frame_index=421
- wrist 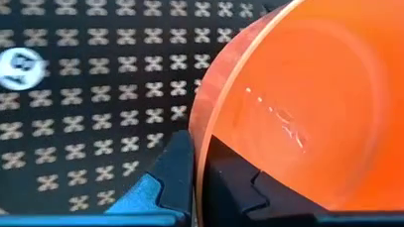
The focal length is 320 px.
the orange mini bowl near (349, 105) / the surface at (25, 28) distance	14.0 cm
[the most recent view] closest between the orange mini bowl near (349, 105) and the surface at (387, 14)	the surface at (387, 14)
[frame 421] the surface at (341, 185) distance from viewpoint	16.0 cm
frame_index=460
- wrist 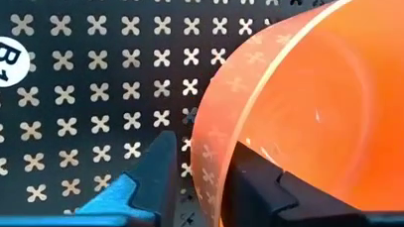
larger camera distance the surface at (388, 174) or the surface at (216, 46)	the surface at (388, 174)
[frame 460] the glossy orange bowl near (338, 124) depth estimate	15.1 cm
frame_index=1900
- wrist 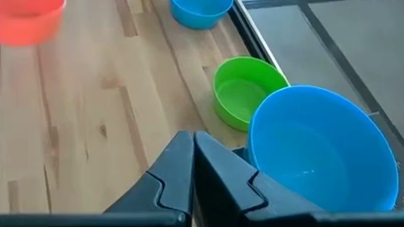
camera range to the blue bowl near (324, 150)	31.3 cm
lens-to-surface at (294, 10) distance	202.7 cm
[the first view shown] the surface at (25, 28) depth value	10.7 cm
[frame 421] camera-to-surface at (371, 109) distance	15.7 cm
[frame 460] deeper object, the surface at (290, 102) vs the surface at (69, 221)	the surface at (290, 102)
